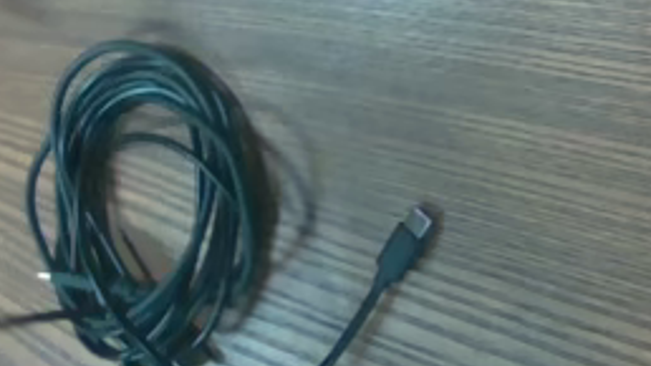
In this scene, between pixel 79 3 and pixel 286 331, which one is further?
pixel 79 3

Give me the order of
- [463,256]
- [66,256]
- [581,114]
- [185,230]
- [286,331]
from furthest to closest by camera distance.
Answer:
1. [66,256]
2. [185,230]
3. [286,331]
4. [463,256]
5. [581,114]

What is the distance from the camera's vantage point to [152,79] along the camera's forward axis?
0.980ft

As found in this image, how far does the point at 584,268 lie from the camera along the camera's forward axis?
22.0cm

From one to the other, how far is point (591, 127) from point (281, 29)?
0.107 m

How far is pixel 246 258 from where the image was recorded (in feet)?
0.936

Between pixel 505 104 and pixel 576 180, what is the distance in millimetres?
29

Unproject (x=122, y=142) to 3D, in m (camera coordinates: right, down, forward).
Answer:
(-0.079, -0.016, 0.323)

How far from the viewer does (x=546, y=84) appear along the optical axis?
0.219 m

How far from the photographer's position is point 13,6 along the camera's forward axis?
0.350 metres

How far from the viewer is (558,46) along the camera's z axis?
216 mm

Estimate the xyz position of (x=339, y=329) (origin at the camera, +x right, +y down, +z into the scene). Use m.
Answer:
(0.005, 0.049, 0.274)

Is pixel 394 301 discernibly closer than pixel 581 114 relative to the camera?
No

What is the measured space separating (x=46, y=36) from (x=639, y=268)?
9.81 inches

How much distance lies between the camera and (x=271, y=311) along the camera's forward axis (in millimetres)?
291

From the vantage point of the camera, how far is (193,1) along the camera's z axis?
29.0 cm

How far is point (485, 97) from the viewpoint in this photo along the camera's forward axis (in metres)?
0.230

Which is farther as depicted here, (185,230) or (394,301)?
(185,230)

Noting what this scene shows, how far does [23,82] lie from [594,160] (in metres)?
0.246

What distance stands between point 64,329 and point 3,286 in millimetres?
45

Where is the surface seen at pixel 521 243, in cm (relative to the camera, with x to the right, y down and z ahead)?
(5.6, 1.7, 23.0)

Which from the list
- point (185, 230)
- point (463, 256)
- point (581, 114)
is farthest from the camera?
point (185, 230)

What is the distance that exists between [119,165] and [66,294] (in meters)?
0.058
